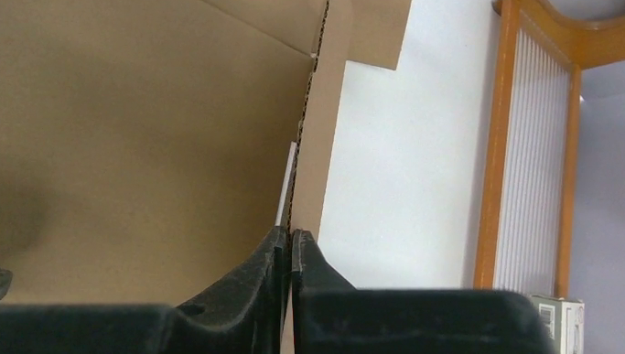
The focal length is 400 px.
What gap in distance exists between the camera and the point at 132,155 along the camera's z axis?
0.664 ft

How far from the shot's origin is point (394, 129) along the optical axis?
331 millimetres

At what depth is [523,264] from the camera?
0.441 meters

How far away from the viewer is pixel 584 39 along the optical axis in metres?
0.453

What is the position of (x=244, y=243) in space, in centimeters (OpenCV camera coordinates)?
(-4.1, 4.1, 23.9)

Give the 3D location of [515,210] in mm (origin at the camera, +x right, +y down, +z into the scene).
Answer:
(223, 37, 436)

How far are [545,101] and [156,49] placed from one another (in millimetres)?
464

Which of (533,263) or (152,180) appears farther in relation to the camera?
(533,263)

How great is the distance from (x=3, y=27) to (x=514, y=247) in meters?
0.461

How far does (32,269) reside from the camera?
173 millimetres

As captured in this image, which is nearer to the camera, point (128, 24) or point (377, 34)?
point (128, 24)

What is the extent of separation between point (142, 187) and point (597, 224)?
21.31 inches

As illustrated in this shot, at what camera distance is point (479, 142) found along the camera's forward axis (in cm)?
41.5

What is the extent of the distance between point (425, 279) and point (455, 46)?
0.227 meters

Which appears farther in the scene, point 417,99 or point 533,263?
point 533,263

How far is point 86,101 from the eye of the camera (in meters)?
0.191

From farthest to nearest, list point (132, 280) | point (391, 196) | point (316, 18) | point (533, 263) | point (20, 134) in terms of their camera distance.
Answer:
point (533, 263), point (391, 196), point (316, 18), point (132, 280), point (20, 134)

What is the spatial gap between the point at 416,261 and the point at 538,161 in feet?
0.798

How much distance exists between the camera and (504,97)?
0.417 meters

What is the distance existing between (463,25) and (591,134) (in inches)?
11.24

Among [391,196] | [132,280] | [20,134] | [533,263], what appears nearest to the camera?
[20,134]

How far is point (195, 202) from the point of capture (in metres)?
0.221

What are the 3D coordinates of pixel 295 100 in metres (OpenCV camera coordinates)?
(-0.012, -0.051, 0.268)
